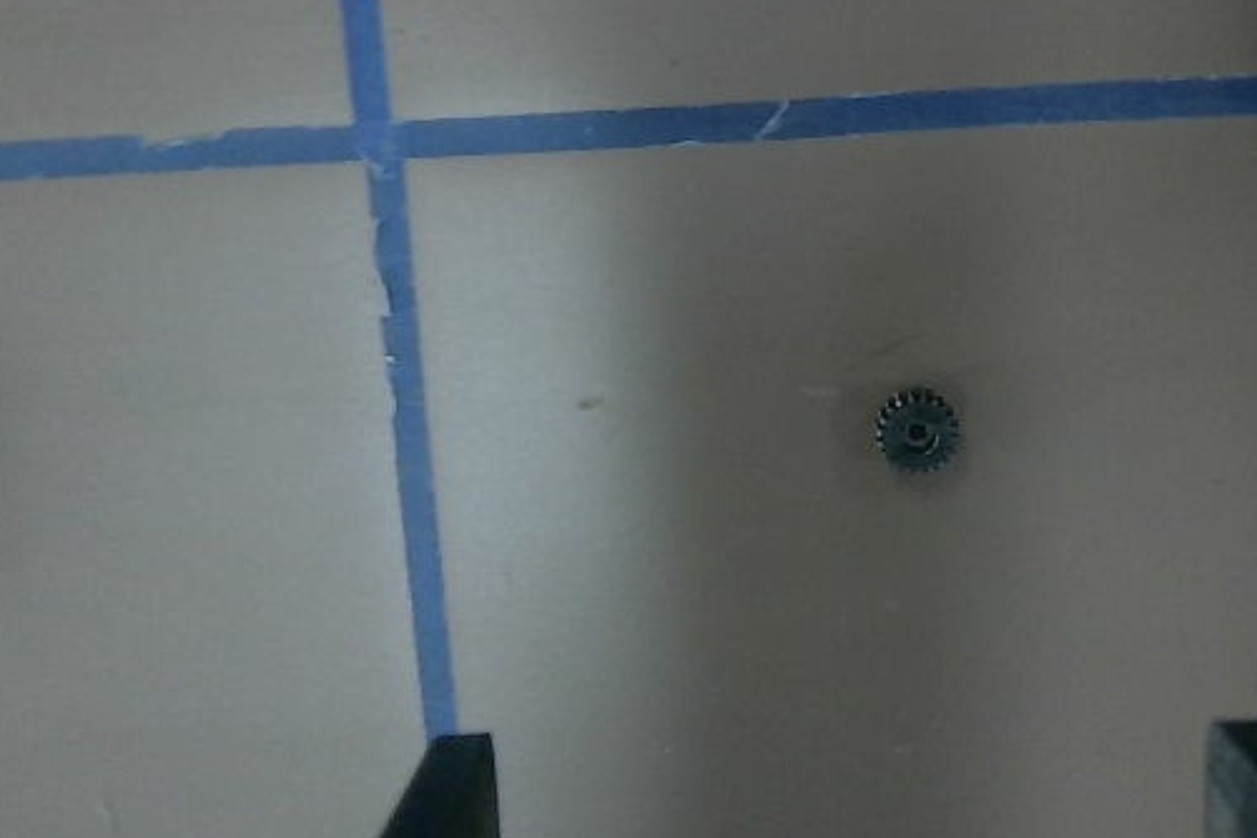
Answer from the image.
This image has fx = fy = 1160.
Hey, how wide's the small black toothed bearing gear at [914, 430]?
2.2 centimeters
